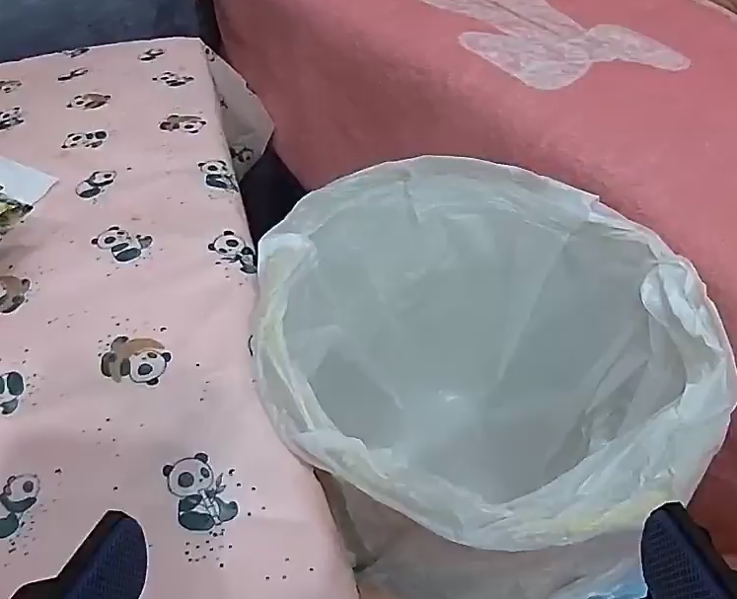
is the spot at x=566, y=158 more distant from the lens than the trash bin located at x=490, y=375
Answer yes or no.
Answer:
No.
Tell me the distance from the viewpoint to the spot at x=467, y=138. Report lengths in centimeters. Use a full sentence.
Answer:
From the lens, the spot at x=467, y=138 is about 46.7 centimeters away.
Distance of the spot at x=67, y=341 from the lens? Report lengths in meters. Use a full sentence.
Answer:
The estimated depth of the spot at x=67, y=341 from the camera is 0.283 meters.
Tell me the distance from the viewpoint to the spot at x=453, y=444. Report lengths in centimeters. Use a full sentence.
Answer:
Relative to the camera, the spot at x=453, y=444 sits at a depth of 49.8 centimeters.
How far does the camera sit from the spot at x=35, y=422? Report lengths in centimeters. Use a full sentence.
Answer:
The z-distance from the camera to the spot at x=35, y=422 is 24.8 centimeters.
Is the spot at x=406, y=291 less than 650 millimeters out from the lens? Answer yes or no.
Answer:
Yes.
